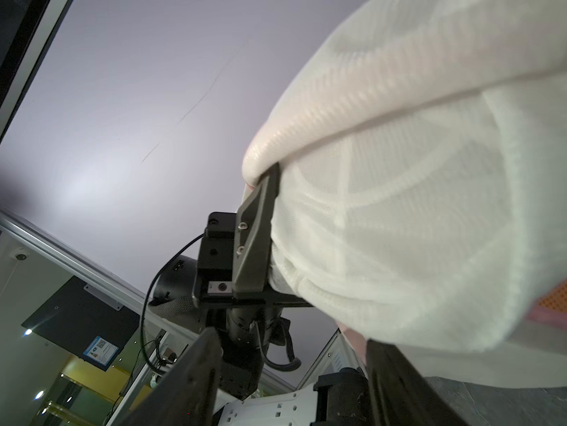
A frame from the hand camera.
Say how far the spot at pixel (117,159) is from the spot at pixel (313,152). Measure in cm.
About 63.8 centimeters
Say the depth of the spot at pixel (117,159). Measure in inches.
About 22.7 inches
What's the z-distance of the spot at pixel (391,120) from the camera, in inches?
About 2.5 inches
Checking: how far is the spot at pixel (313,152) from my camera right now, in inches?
About 3.6 inches
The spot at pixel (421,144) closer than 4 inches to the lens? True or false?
True
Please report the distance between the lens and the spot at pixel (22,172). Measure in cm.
About 57.4 centimeters
